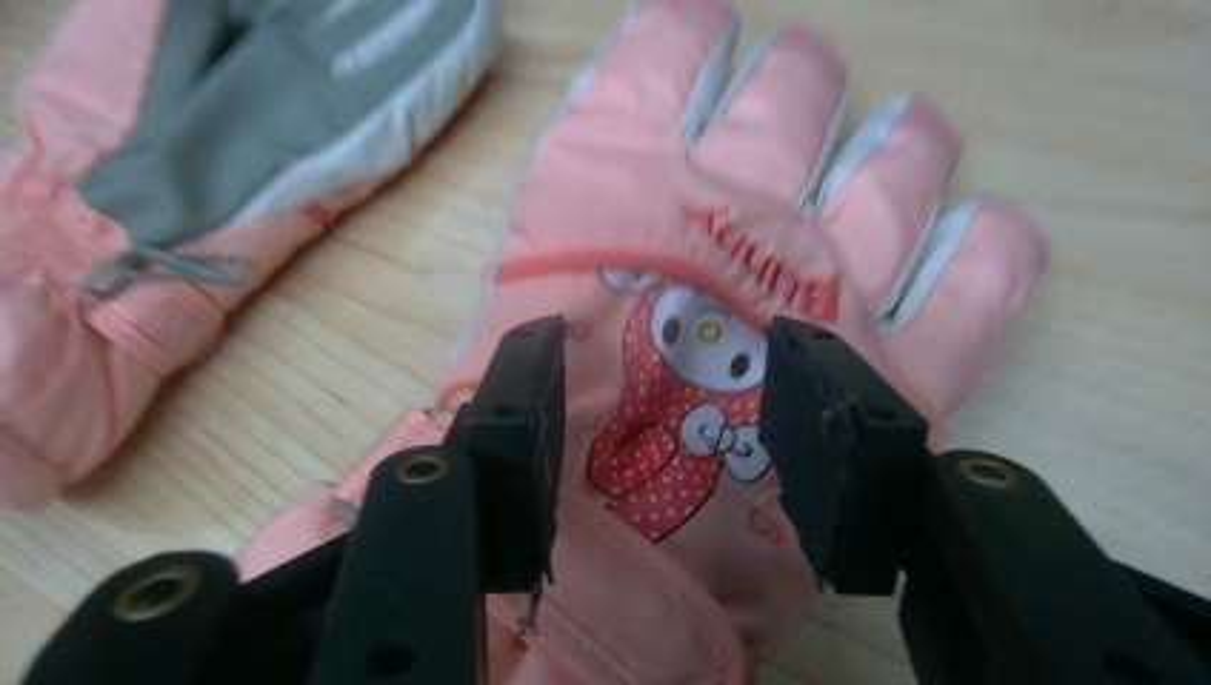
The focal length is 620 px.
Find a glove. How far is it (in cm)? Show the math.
Position in the image: (224, 118)
Edge pixels: (50, 50), (269, 275)
Apparent span = √((269 − 50)² + (275 − 50)²) = 314 px
Physical span ≈ 8.7 cm
Distance = focal length × physical span / apparent span = 620 × 8.7 / 314 = 17.2 cm
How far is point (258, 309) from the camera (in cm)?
18.1
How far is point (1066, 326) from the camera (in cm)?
14.2
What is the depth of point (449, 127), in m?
0.203
